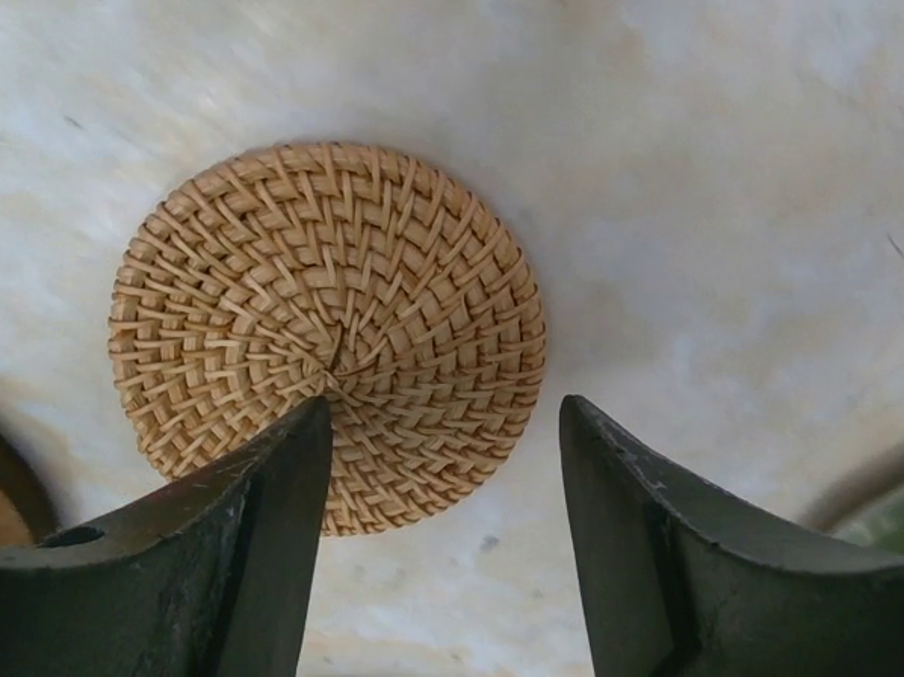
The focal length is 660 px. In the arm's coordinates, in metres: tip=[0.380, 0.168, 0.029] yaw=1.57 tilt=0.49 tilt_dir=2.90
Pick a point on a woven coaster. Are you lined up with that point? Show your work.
Woven coaster: pixel (327, 275)
Going straight down, the gripper lands at: (445, 407)
Error right in the picture ≈ -0.024 m
Error up in the picture ≈ 0.032 m
Picture right, in the arm's axes = (cos(yaw), sin(yaw)) = (cos(1.57), sin(1.57)) = (0.001, 1.000)
Picture up, in the arm's axes = (-sin(yaw), cos(yaw)) = (-1.000, 0.001)
Move = error right × picture right + error up × picture up = -0.024 × (0.001, 1.000) + 0.032 × (-1.000, 0.001) = (-0.032, -0.024) m
Target = tip + move = (0.380, 0.168) + (-0.032, -0.024) = (0.348, 0.144) m
Length of the move = √((-0.032)² + (-0.024)²) = 0.040 m
Lined up (within 0.02 m)? 0.040 ≥ 0.02, so no
